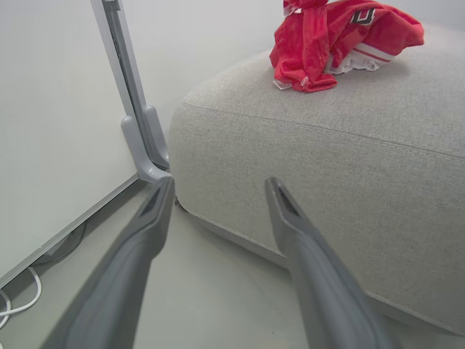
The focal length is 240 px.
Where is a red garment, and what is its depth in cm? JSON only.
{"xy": [320, 32], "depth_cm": 27.1}
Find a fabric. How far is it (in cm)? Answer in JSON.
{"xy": [398, 151], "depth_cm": 23.8}
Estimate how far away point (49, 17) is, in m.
0.404
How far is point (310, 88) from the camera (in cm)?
31.0
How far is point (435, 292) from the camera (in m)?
0.260
